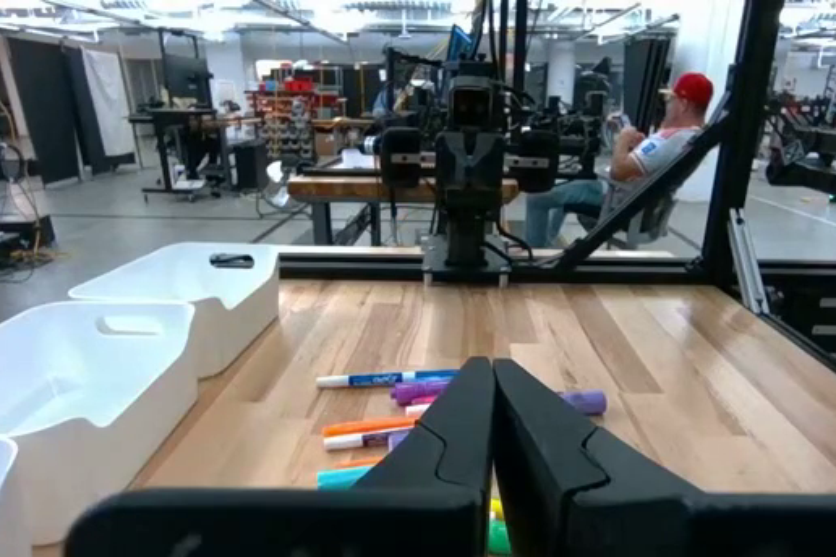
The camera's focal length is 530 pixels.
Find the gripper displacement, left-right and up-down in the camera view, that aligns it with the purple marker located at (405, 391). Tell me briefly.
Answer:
The move is 5.0 cm left and 17.6 cm down.
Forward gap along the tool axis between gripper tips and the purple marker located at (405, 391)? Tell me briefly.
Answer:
Estimated 30.3 cm.
